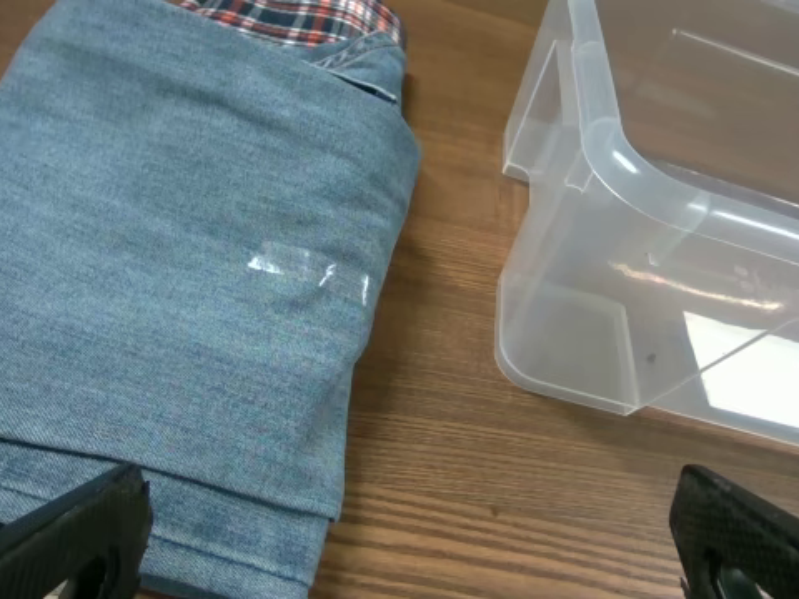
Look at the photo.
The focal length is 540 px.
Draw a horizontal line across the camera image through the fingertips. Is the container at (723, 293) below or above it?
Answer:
Above
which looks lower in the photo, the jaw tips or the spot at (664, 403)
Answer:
The jaw tips
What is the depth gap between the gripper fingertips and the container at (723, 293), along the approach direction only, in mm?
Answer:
~106mm
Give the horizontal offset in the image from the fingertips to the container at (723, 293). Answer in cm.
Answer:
Right: 11cm
